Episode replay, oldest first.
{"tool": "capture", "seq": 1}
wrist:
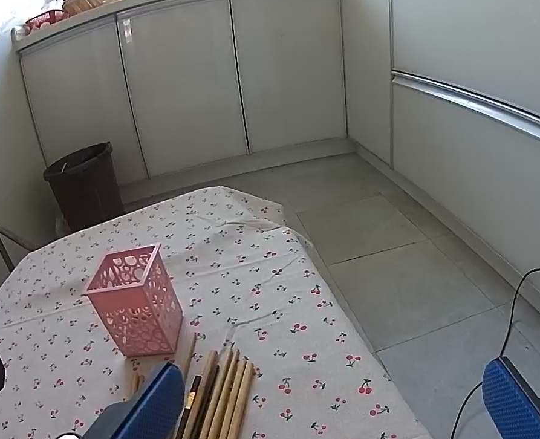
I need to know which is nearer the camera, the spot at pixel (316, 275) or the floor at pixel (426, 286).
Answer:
spot at pixel (316, 275)
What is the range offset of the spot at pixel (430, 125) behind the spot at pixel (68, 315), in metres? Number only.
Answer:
0.391
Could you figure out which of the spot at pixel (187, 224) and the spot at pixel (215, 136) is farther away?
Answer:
spot at pixel (215, 136)
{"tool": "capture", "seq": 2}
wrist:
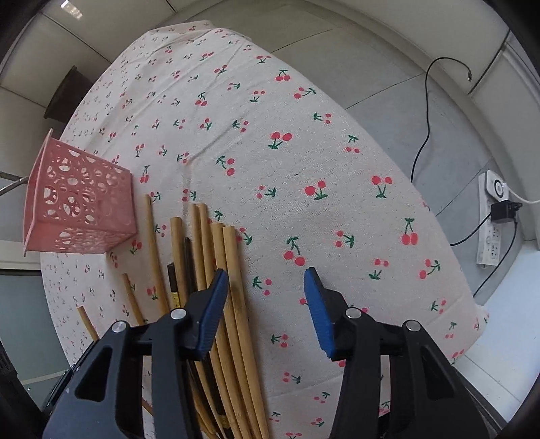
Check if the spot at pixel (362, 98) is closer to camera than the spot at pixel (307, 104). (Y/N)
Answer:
N
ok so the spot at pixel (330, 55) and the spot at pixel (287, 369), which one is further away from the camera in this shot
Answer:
spot at pixel (330, 55)
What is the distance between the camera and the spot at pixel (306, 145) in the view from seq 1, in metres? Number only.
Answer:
1.488
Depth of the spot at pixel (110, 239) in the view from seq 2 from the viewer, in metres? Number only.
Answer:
0.147
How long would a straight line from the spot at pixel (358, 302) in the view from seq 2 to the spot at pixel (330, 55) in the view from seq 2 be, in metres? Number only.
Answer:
0.599
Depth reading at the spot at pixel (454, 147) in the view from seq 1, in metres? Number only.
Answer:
0.793
